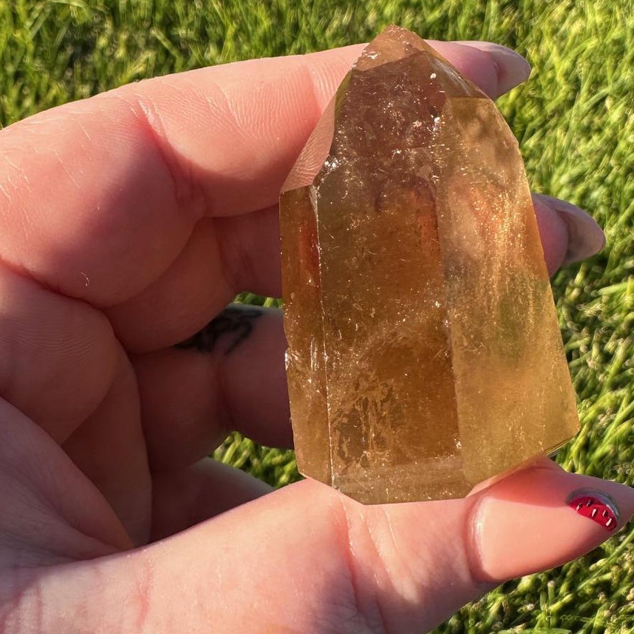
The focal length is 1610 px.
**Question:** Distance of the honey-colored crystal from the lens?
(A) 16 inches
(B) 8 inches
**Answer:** B

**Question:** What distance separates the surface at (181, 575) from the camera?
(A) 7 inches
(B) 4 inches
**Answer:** A

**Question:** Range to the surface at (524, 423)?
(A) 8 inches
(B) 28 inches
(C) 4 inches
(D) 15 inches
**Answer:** A

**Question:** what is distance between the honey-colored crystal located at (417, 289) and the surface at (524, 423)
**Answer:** 1 inch.

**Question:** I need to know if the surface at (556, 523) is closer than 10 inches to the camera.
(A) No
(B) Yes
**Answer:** B

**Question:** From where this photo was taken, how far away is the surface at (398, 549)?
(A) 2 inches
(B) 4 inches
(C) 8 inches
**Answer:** C

